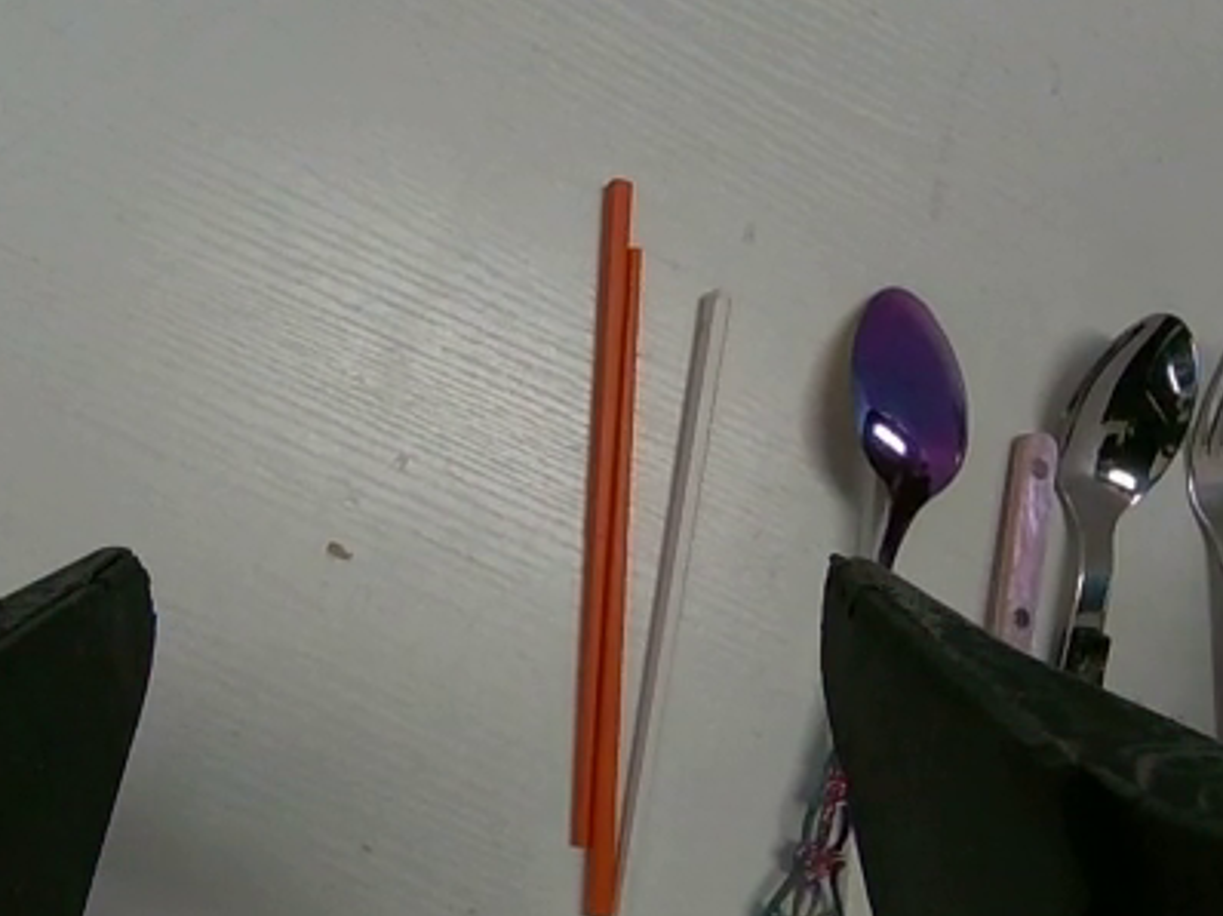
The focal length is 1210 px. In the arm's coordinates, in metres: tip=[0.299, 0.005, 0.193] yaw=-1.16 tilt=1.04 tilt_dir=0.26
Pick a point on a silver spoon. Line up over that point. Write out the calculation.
Silver spoon: pixel (1132, 410)
Going straight down, the gripper lands at: (337, 596)
Offset right in the picture ≈ 0.229 m
Offset up in the picture ≈ 0.056 m
Picture right, in the arm's axes = (cos(yaw), sin(yaw)) = (cos(-1.16), sin(-1.16)) = (0.399, -0.917)
Picture up, in the arm's axes = (-sin(yaw), cos(yaw)) = (0.917, 0.399)
Move = offset right * picture right + offset up * picture up = 0.229 * (0.399, -0.917) + 0.056 * (0.917, 0.399) = (0.143, -0.188) m
New position = tip + move = (0.299, 0.005) + (0.143, -0.188) = (0.442, -0.183) m
Length of the move = sqrt(0.143^2 + (-0.188)^2) = 0.236 m
Lined up before the move (within 0.02 m)? 0.236 >= 0.02, so no
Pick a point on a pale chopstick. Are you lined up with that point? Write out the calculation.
Pale chopstick: pixel (714, 311)
Going straight down, the gripper lands at: (337, 596)
Offset right in the picture ≈ 0.106 m
Offset up in the picture ≈ 0.083 m
Picture right, in the arm's axes = (cos(yaw), sin(yaw)) = (cos(-1.16), sin(-1.16)) = (0.399, -0.917)
Picture up, in the arm's axes = (-sin(yaw), cos(yaw)) = (0.917, 0.399)
Move = offset right * picture right + offset up * picture up = 0.106 * (0.399, -0.917) + 0.083 * (0.917, 0.399) = (0.118, -0.064) m
New position = tip + move = (0.299, 0.005) + (0.118, -0.064) = (0.417, -0.059) m
Length of the move = sqrt(0.118^2 + (-0.064)^2) = 0.134 m
Lined up (within 0.02 m)? 0.134 >= 0.02, so no
